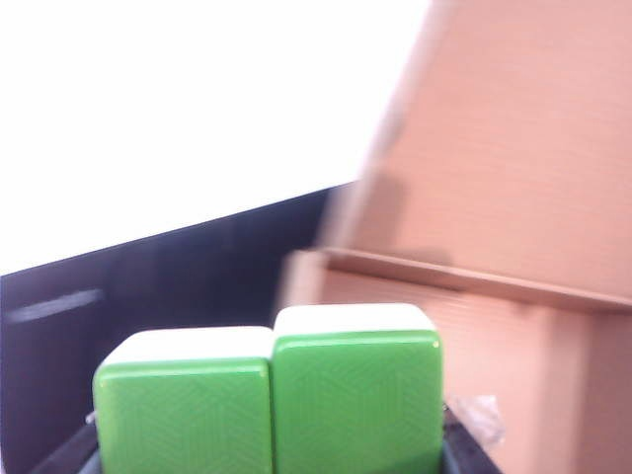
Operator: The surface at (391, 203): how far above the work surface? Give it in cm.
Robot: It's 6.8 cm up.
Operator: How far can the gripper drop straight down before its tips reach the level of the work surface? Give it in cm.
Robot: The drop is 14.8 cm.
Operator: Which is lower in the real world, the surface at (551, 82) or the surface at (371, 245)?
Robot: It's the surface at (371, 245).
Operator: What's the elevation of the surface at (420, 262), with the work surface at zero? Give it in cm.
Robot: It's 5.8 cm up.
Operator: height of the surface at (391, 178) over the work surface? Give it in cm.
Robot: Its height is 7.1 cm.
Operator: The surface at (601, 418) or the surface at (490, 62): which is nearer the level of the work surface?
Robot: It's the surface at (601, 418).
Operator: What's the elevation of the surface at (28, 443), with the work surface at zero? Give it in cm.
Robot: It's 0.0 cm up.
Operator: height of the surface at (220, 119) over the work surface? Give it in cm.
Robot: It's 0.0 cm up.
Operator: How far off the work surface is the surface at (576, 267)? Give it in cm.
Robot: Its height is 5.9 cm.
